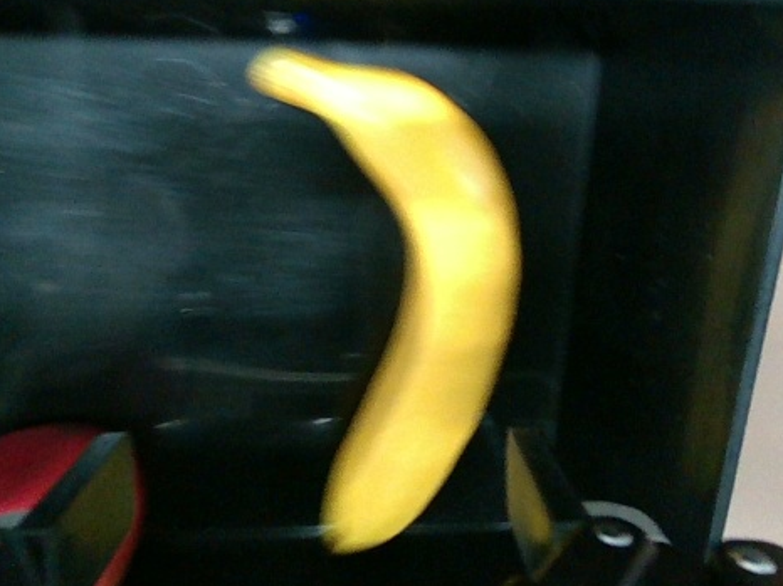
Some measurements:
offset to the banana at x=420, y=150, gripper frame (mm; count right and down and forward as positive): +27, -74, +42
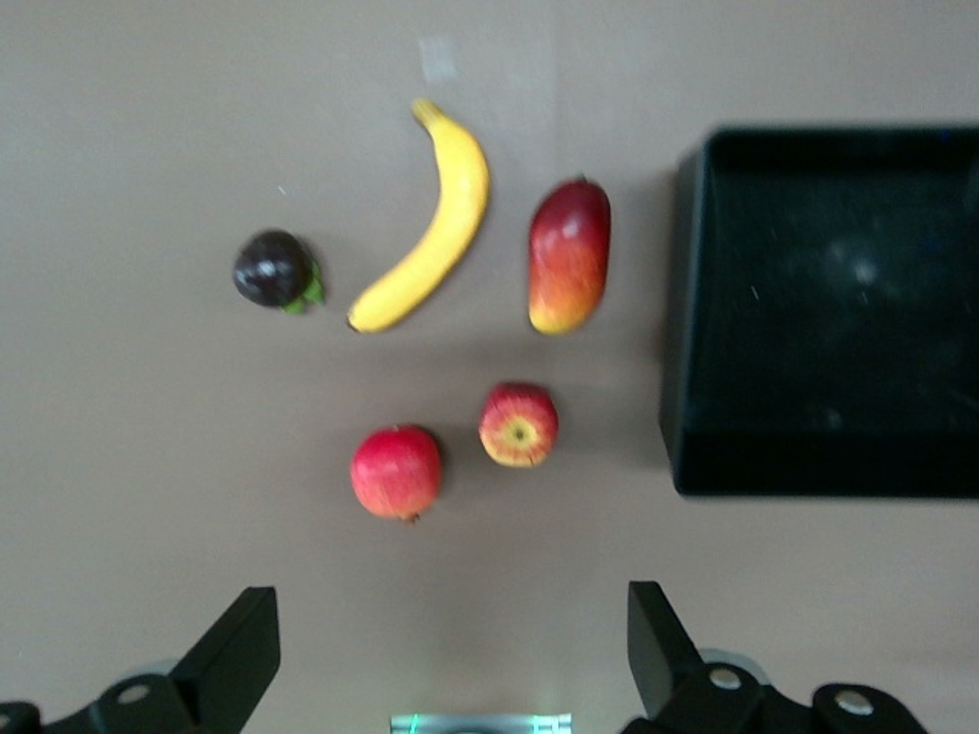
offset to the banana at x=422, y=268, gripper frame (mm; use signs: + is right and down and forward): -46, -118, +314
